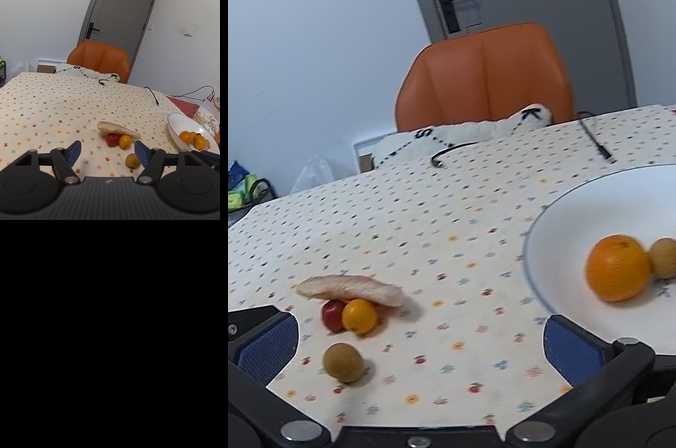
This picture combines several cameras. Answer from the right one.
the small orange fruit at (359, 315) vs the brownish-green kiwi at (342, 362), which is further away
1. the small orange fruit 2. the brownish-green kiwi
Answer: 1. the small orange fruit
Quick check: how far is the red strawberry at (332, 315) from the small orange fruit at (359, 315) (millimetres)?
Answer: 27 mm
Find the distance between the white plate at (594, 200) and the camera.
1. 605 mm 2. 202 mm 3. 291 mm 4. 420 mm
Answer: 3. 291 mm
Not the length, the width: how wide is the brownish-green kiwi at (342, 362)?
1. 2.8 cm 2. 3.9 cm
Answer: 1. 2.8 cm
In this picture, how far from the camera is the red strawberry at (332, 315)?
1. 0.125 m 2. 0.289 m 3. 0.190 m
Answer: 2. 0.289 m
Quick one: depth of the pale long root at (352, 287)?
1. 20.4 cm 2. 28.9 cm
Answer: 2. 28.9 cm
